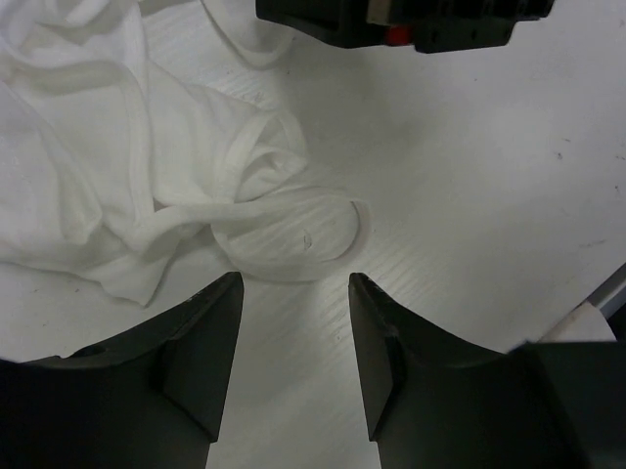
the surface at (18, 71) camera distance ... 15.4 cm
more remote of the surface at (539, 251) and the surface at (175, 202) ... the surface at (539, 251)
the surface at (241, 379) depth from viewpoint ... 17.0 cm
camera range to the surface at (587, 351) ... 3.2 cm
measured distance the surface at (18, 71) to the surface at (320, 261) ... 14.9 cm
